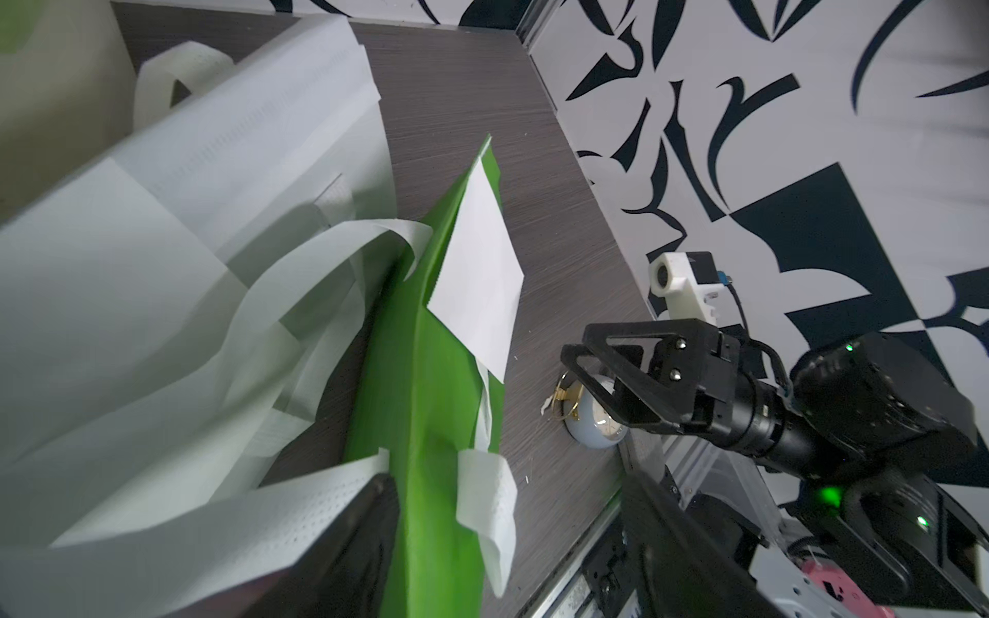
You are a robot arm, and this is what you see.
**Question:** In the camera on the hand, the white gift bag at (133, 267) is how much up or down from the gripper center line? No need to be exact. Don't use digits.
**Answer:** up five centimetres

**Question:** Do we move right or left to line up with the green gift bag at (422, 374)?
**Answer:** left

**Question:** The white gift bag at (133, 267), relative to the gripper: left side or right side?
**Answer:** left

**Question:** Is the small round clock at (595, 422) found on the right side of the jaws from the camera's view?
**Answer:** yes

**Question:** Along the gripper's pointing direction, how far is the fingertip plane from the white gift bag at (133, 267)? No need to be exact. Don't use digits.
**Answer:** four centimetres

